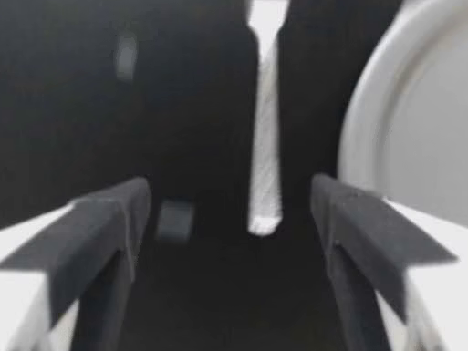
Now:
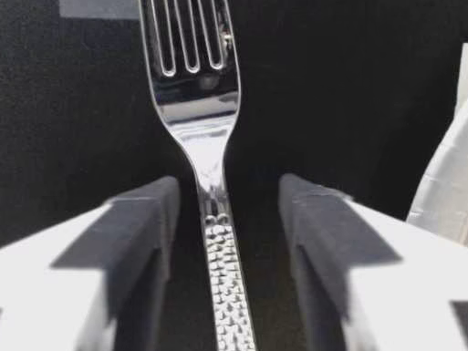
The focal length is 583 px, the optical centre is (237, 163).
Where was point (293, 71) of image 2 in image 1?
out of view
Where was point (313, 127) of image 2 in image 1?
[324, 2]
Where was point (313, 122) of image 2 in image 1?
[324, 0]
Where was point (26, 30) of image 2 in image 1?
out of view
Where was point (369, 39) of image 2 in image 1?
out of view
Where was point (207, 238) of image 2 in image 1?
[261, 48]
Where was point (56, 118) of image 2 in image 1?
out of view
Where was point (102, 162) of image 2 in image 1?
[214, 2]
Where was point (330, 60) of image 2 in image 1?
out of view
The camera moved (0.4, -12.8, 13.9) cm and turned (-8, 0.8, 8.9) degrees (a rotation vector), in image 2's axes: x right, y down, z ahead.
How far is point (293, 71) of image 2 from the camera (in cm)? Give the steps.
Same point in image 1: out of view, so can't triangulate
Estimated depth ~ 16.4 cm
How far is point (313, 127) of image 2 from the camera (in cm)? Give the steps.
Same point in image 1: (324, 2)
Lens distortion: small
Without the rotation = (324, 2) rotated by (8, -0.8, -8.9) degrees = (286, -101)
Disparity in y = -101 - 127 = -228 px
Pixels from centre = -101 - 163 = -264 px
Depth = (focal length * move down - pixels from centre * move ahead) / disparity = (583 * (-12.8) - (-264) * 13.9) / (-228) = (-7462.4 - (-3669.6)) / (-228) = -3792.8 / (-228) = 16.6 cm
